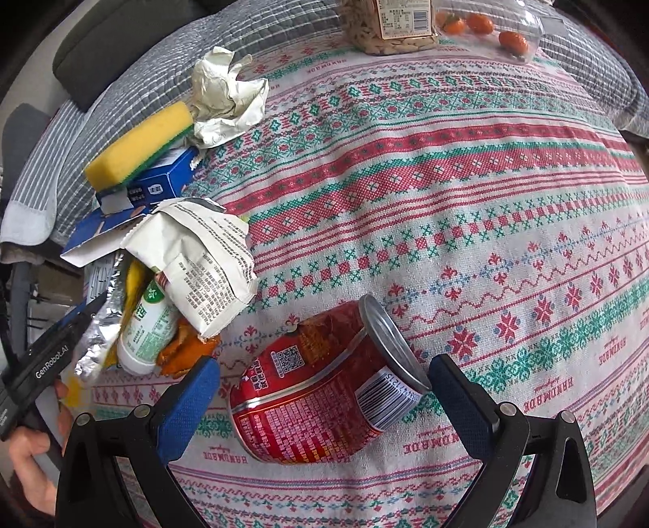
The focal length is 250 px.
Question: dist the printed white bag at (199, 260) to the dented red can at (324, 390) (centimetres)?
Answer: It comes to 9.7cm.

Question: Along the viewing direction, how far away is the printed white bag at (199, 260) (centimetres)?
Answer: It's roughly 12.8cm from the lens.

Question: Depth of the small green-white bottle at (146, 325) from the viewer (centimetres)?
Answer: The small green-white bottle at (146, 325) sits about 13.2cm away.

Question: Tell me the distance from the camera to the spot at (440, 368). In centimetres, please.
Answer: The camera is 9.6cm from the spot at (440, 368).

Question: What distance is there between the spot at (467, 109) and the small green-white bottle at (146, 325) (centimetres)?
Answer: Around 27.8cm, point to point.

